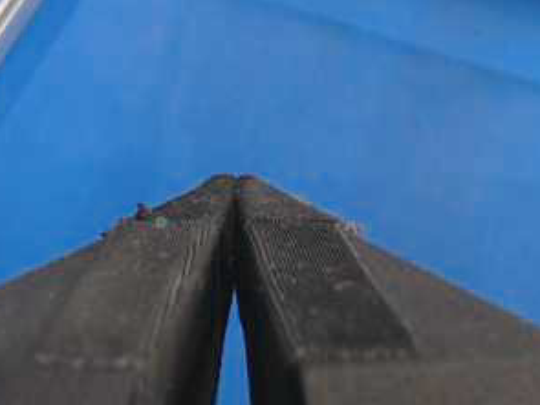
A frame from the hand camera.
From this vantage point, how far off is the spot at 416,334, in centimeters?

Around 8.2 cm.

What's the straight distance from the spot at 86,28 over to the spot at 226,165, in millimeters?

Somewhere around 54 mm.

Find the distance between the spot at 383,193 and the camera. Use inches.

Its depth is about 10.5 in.

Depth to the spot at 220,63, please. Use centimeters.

Close to 28.6 cm.

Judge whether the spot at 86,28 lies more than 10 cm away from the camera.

Yes

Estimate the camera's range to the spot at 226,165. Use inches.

Looks like 10.5 in.

